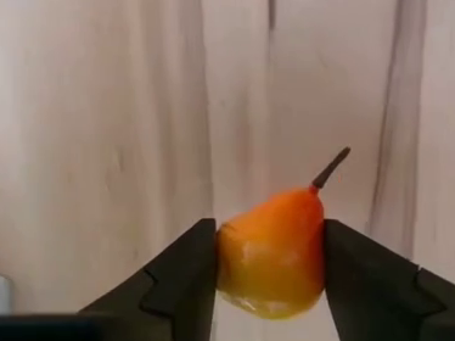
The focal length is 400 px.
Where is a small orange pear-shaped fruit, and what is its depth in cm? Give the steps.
Pixel: (270, 258)
Opposite edges: (231, 219), (322, 236)
Size in the image = sqrt((322 - 231)^2 + (236 - 219)^2) = 93 px
Physical size: about 2.3 cm
Depth = focal length * physical size / size in the image = 400 * 2.3 / 93 = 9.9 cm
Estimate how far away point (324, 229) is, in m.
0.10
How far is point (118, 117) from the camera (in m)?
0.14
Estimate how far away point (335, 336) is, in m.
0.14
